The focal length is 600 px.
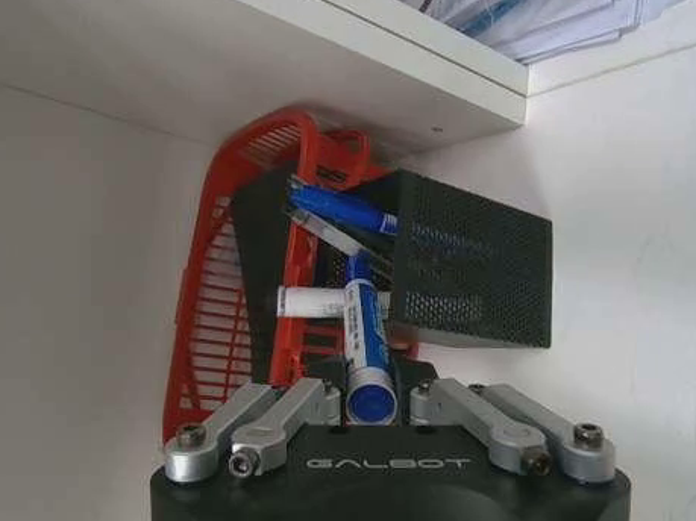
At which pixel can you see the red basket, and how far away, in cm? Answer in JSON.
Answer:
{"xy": [213, 309], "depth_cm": 48.4}

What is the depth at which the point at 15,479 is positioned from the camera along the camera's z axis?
0.412 metres

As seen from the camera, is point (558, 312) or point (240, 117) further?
point (240, 117)

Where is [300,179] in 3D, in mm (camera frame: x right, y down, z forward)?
(-25, -44, 316)

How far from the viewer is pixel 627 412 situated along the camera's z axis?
0.277 meters

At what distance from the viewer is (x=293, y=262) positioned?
326mm

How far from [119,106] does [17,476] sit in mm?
271

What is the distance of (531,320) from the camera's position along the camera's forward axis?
0.310 m

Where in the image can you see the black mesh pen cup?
(466,273)

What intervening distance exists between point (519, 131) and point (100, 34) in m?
0.247

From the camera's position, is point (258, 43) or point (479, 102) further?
point (479, 102)

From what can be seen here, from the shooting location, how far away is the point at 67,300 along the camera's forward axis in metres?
0.432

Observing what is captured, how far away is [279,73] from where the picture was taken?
0.330 metres

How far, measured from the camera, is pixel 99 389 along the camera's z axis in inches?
17.46

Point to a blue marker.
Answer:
(361, 321)

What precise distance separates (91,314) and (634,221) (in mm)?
369

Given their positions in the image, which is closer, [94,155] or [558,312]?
[558,312]

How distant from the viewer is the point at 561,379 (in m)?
0.308

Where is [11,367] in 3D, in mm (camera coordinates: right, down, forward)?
(-235, 75, 411)

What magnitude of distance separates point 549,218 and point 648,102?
0.077 meters
